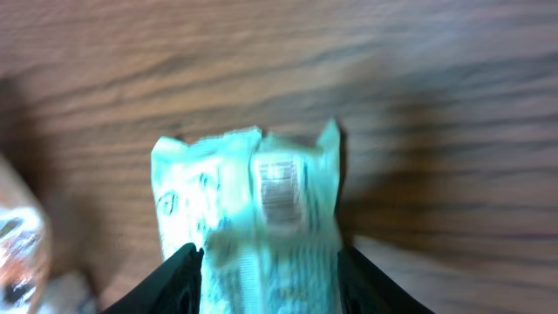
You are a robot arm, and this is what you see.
(1) So how far away from us is the spot at [335, 26] in this picture, in millimetres? Leave out the unit.
Solution: 102
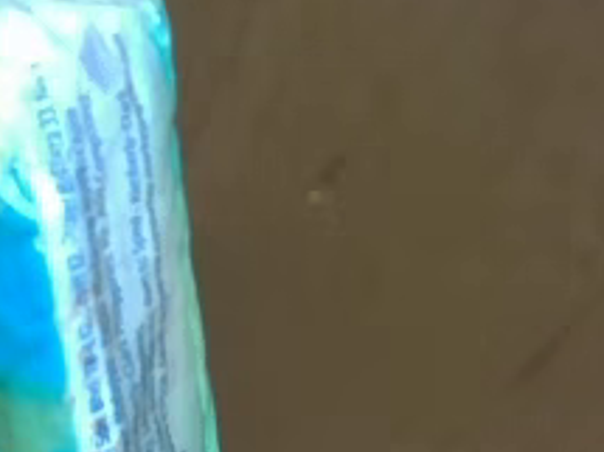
(2) So how far away from us is the spot at [265, 226] in this picture, in millimetres? Leave out the unit.
Solution: 335
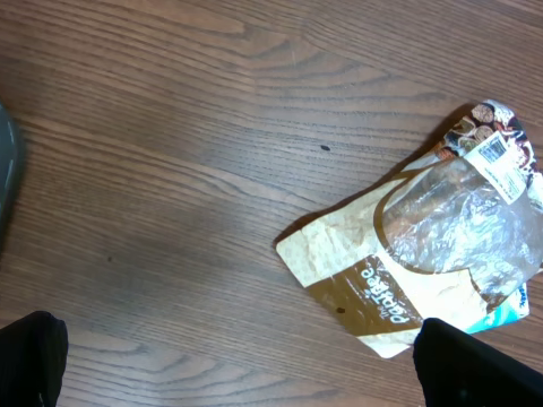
(3) So how far away from us is the spot at [162, 343] in this picture, in millimetres? Leave out the unit.
Solution: 308
